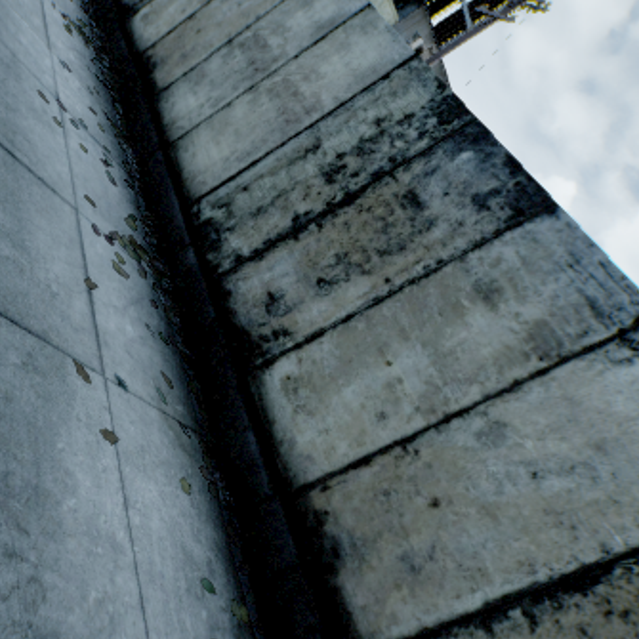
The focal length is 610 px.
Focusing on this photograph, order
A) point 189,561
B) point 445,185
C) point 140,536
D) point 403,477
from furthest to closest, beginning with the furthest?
point 445,185 > point 403,477 > point 189,561 > point 140,536

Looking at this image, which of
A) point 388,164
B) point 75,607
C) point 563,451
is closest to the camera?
point 75,607

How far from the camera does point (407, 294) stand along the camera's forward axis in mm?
5361

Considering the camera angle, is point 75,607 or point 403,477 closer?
point 75,607

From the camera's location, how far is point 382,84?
666cm

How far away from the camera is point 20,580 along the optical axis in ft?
8.25

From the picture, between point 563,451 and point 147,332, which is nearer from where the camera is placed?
point 563,451

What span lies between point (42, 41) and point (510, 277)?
591cm

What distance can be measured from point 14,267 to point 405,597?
344 cm

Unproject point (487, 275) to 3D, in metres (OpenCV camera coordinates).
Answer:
(1.29, -0.35, 5.17)

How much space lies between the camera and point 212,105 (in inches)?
303

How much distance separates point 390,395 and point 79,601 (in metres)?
2.87

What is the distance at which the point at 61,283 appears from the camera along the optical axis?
4.27 metres

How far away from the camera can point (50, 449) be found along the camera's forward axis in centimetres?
318

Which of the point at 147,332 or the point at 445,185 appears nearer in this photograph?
the point at 147,332

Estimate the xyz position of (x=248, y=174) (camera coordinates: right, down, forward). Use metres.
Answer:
(-0.83, -1.63, 6.83)

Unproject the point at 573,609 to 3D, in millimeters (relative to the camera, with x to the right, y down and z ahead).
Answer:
(1470, 1732, 3936)

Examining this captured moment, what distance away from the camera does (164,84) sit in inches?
330

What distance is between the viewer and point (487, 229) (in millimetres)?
5371

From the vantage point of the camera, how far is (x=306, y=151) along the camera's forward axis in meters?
6.64

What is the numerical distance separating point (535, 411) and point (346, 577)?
1.77 meters

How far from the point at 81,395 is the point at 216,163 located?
4148 millimetres

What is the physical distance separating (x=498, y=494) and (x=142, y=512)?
2.39 metres
